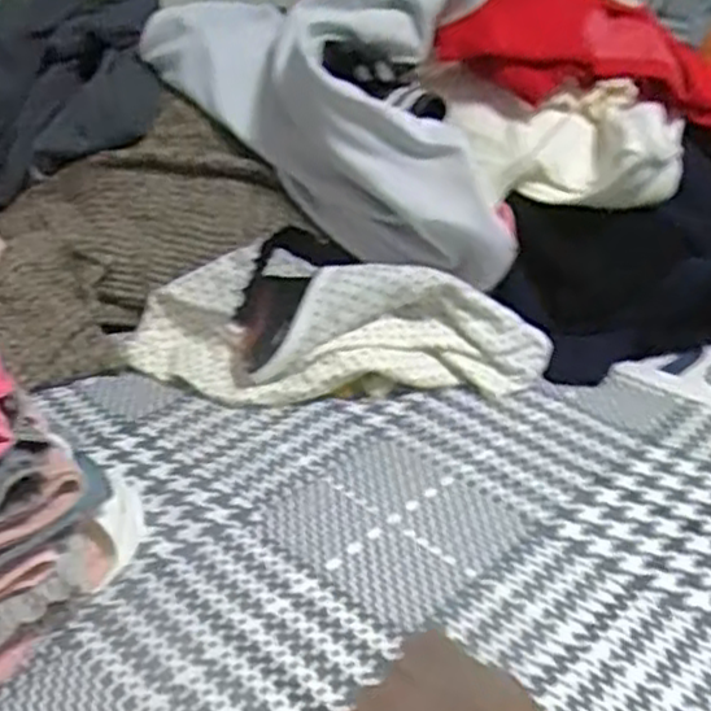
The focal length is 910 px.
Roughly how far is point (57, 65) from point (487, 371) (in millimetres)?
619

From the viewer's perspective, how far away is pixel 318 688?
554 millimetres

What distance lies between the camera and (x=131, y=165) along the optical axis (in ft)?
2.913

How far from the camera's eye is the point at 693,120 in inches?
35.26

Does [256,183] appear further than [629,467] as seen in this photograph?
Yes

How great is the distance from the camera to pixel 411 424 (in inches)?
30.41

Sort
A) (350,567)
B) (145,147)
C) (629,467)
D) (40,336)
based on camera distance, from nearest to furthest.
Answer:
(350,567)
(629,467)
(40,336)
(145,147)

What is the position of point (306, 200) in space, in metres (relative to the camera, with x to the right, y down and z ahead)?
(-0.045, -0.143, 0.836)

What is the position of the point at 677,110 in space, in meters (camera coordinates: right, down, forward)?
(0.315, -0.239, 0.895)

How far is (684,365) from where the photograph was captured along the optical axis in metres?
0.850

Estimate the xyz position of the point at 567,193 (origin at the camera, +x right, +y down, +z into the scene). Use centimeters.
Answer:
(19.3, -14.7, 83.0)

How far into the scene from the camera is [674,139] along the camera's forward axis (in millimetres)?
874

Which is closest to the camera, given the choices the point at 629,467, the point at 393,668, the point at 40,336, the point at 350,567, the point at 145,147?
the point at 393,668

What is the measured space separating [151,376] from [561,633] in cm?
42.1

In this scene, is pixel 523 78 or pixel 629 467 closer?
pixel 629 467

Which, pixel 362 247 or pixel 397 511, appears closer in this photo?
pixel 397 511

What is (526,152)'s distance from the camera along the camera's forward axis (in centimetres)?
85.8

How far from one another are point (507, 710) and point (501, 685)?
22 mm

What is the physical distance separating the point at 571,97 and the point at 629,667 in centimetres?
52.5

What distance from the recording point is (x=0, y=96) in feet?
3.480

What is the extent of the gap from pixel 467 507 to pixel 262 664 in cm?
20.1

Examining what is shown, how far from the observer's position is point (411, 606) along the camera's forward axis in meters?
0.606

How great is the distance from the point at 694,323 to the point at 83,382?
56.3cm
